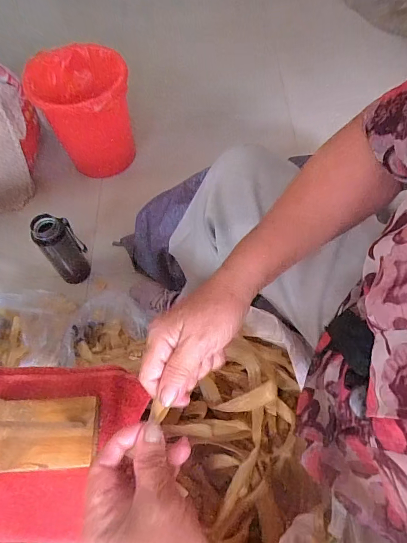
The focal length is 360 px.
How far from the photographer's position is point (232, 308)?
29.1cm

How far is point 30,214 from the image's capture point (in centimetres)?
101.1

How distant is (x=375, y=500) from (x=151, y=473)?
0.643 feet

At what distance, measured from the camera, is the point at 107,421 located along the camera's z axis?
1.132 feet

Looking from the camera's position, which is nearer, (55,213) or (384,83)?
(55,213)

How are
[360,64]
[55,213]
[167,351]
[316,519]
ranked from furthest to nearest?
[360,64], [55,213], [316,519], [167,351]

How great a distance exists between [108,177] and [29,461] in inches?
34.31

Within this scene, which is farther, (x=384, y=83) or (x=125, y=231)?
(x=384, y=83)

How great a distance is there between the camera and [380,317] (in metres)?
0.249

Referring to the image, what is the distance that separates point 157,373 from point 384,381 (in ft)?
0.538

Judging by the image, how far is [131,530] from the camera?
220mm

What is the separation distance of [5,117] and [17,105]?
0.216 feet

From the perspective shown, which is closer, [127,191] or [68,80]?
[68,80]

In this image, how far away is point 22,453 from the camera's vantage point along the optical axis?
321 mm

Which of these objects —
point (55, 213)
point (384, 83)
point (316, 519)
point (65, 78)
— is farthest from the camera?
point (384, 83)

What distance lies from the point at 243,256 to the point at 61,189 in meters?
0.849

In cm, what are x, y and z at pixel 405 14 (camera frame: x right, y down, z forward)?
(74.6, -94.7, 134.2)

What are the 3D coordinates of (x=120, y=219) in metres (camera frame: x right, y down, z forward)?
(-0.252, -0.156, 1.100)

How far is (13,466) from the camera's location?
31.8 cm

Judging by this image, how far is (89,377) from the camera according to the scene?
365mm

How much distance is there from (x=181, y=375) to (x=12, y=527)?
0.642ft

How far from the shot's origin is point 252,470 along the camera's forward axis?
1.605ft

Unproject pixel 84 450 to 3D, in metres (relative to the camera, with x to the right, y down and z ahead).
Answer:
(-0.106, 0.159, 0.323)
